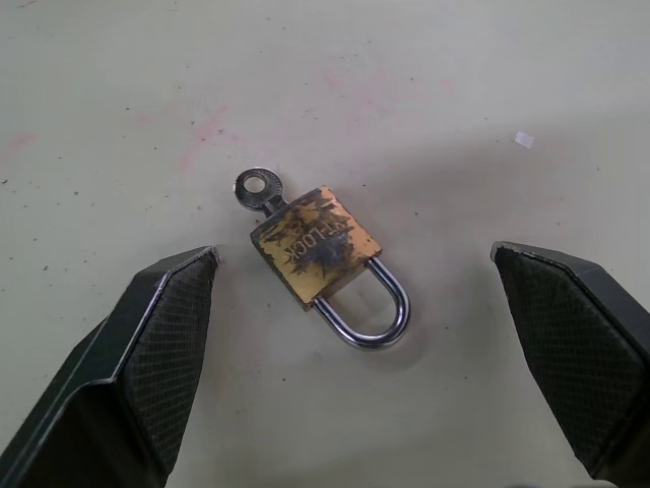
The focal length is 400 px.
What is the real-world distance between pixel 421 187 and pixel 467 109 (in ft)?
0.11

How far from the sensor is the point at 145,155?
0.393ft

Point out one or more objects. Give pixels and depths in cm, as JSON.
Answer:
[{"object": "small silver key", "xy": [254, 187], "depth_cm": 11.7}, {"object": "brass padlock", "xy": [316, 244], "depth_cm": 9.8}]

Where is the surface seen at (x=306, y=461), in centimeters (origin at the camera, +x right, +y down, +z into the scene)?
(-0.3, 4.9, 9.0)

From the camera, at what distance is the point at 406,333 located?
10.1cm

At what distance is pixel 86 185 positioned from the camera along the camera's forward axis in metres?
0.12

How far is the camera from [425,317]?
0.10 metres

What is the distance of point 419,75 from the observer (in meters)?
0.14

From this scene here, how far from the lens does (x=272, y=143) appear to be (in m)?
0.12

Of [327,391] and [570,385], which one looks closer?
[570,385]

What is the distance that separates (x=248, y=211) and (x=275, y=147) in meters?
0.02

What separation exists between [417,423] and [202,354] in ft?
0.17

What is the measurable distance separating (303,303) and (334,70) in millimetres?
83

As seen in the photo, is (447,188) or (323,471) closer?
(323,471)

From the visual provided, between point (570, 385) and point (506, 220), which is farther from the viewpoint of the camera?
point (506, 220)

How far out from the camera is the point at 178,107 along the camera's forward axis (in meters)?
0.13

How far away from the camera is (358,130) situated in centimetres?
12.6

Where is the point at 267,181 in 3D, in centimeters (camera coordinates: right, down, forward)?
(-1.5, -1.8, 11.5)
